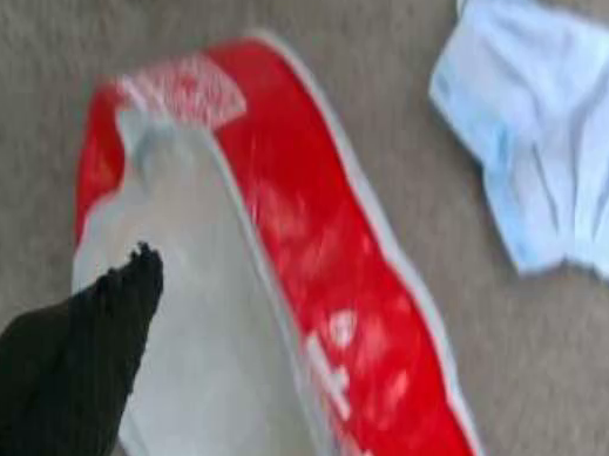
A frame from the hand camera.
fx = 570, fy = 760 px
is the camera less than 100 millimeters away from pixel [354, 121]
No.
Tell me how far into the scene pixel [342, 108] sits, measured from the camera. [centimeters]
22.3 centimeters.
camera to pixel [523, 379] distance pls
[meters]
0.213 meters.
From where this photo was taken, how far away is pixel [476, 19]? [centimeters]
24.5 centimeters.
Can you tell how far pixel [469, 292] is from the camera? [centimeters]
21.7 centimeters.
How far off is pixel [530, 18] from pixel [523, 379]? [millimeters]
121 millimeters.
